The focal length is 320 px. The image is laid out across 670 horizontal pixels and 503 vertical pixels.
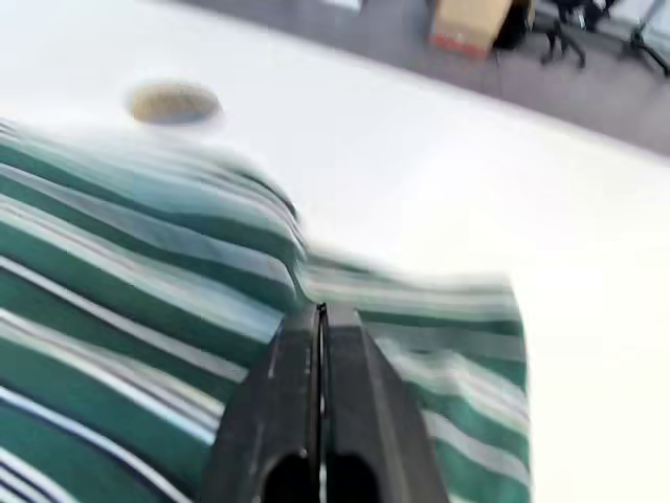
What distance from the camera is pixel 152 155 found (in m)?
0.146

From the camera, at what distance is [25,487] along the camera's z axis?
83 mm

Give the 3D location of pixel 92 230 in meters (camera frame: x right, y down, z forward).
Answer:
(-0.094, -0.017, 0.125)

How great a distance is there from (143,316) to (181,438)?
0.140 feet

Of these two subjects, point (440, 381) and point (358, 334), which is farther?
point (440, 381)

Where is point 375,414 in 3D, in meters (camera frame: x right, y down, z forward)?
(0.008, 0.026, 0.059)

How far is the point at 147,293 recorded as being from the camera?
0.114 m

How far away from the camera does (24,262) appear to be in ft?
0.377

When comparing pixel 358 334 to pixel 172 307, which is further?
pixel 172 307

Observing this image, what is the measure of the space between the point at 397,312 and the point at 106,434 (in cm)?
10.2

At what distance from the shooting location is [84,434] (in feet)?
0.298

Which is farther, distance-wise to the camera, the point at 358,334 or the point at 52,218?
the point at 52,218

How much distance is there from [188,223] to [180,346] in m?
0.051

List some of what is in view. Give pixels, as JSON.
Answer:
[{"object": "small round grey disc", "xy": [172, 104]}, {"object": "brown cardboard box", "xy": [465, 26]}]

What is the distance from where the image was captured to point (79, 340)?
104 mm

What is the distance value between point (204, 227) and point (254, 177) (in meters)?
0.035

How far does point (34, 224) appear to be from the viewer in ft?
0.400

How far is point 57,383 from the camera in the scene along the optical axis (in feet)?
0.318
